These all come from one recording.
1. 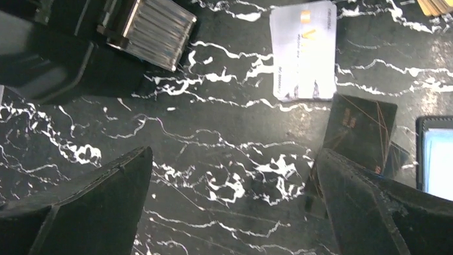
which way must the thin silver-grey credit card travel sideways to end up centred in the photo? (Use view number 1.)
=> left
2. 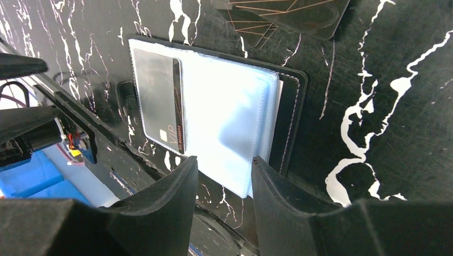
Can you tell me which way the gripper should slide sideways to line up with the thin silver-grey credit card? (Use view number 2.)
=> left
